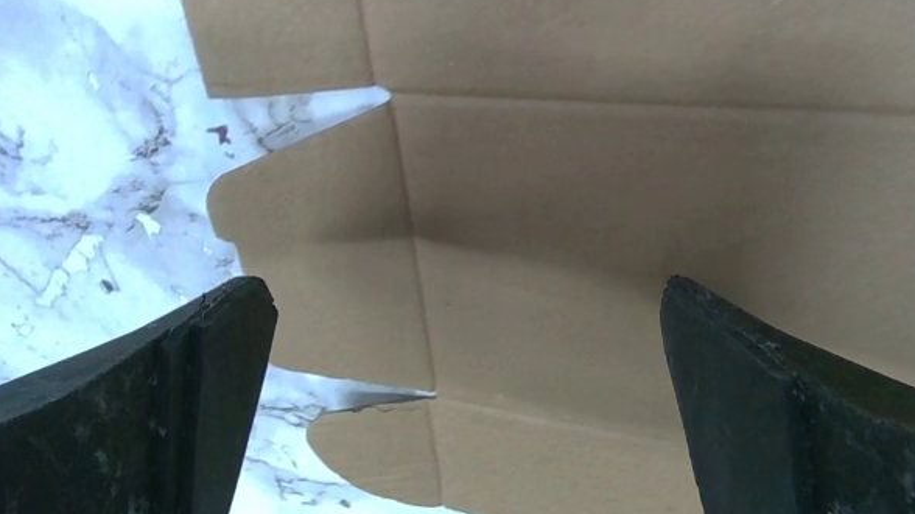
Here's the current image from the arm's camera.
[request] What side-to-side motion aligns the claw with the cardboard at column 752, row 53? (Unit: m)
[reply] right by 0.05 meters
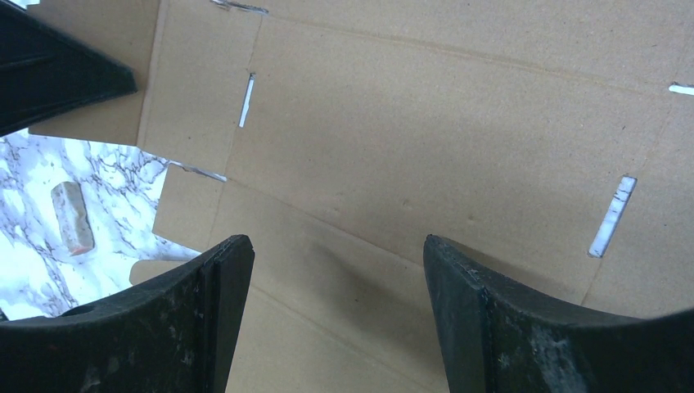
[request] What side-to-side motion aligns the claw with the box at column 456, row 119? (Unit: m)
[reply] right by 0.05 meters
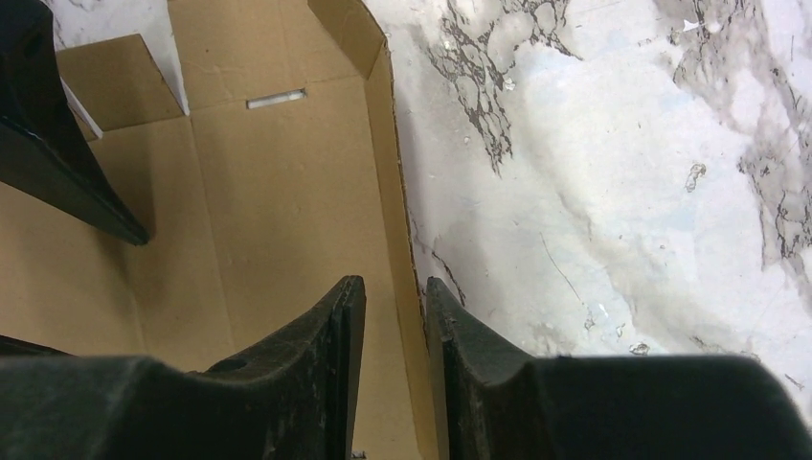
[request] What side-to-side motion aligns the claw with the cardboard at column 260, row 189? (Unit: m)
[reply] left by 0.07 meters
